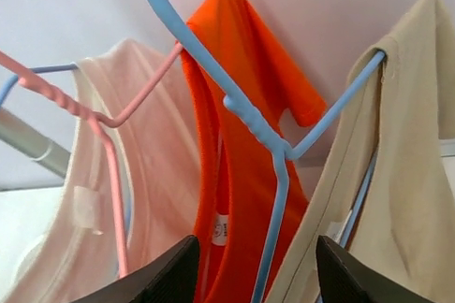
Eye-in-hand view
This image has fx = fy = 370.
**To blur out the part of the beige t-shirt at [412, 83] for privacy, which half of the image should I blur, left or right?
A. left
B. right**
B

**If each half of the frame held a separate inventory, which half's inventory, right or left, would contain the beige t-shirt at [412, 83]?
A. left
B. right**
B

